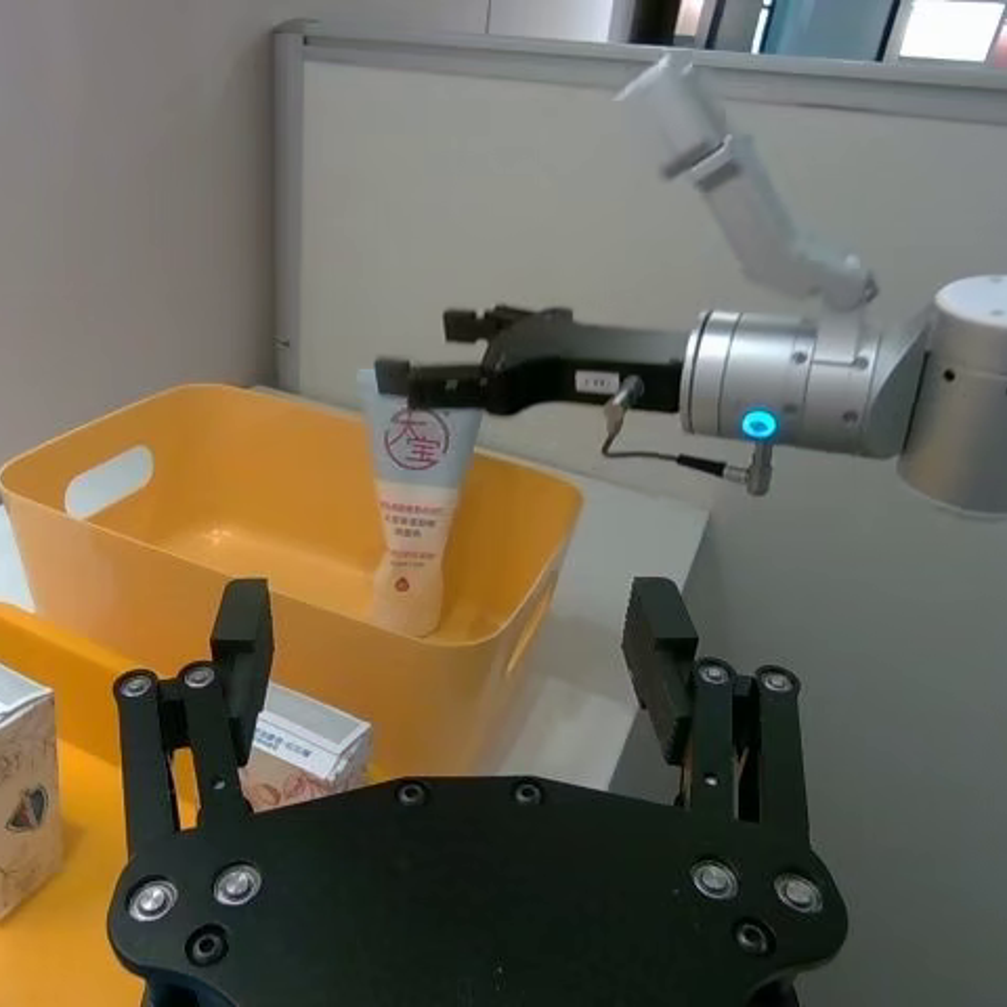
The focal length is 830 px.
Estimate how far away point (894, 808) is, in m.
0.718
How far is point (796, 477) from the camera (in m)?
0.650
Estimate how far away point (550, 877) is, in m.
0.108
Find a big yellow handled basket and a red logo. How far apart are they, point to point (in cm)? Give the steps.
Big yellow handled basket: at (198, 487), depth: about 57.5 cm
Red logo: at (416, 439), depth: about 47.4 cm
Offset in the image plane: about 15.5 cm
Depth offset = 57.5 - 47.4 = 10.1 cm
Total distance = sqrt(offset in the image plane^2 + depth offset^2) = sqrt(15.5^2 + 10.1^2) = 18.5 cm
